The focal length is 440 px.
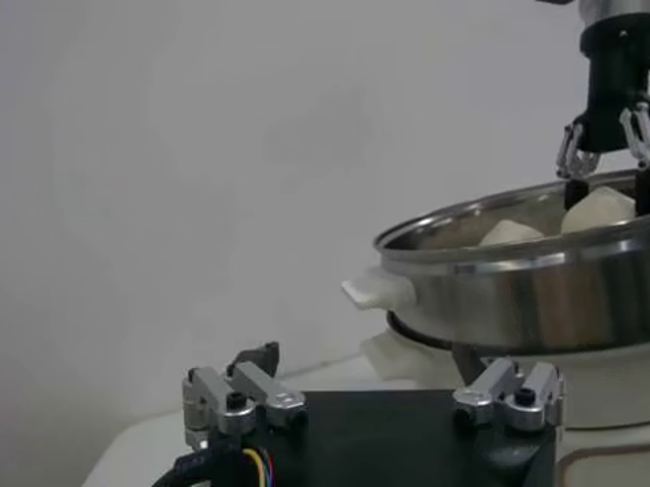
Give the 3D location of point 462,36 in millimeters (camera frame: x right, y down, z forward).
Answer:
(216, -323, 670)

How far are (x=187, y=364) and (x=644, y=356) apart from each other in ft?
1.963

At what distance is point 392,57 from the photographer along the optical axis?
66.2 cm

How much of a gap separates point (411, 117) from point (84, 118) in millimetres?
473

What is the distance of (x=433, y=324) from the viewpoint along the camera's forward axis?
31.8 cm

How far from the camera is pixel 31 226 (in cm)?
62.3

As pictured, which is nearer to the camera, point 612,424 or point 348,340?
point 612,424

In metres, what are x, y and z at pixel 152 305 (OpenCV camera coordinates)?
(-0.256, 0.092, 0.658)

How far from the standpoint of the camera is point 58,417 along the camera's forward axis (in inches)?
25.95

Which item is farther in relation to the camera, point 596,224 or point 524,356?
point 596,224

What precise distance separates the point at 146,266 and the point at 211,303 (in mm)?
108

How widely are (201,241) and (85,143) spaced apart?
0.679 ft

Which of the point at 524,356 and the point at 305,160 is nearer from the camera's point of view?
the point at 524,356

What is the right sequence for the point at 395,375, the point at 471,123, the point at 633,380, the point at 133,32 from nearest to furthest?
the point at 633,380, the point at 395,375, the point at 133,32, the point at 471,123

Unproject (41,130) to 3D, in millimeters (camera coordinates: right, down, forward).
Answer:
(-388, -155, 611)

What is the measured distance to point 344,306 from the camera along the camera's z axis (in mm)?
697

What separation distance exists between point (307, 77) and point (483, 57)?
283 mm

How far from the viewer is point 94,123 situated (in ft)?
2.028

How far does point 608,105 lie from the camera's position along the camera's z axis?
0.398m

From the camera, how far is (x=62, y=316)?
2.109 ft

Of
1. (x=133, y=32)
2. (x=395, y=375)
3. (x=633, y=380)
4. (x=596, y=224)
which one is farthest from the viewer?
(x=133, y=32)

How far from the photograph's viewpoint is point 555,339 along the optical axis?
0.845 feet

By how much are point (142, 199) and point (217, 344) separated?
0.800 feet
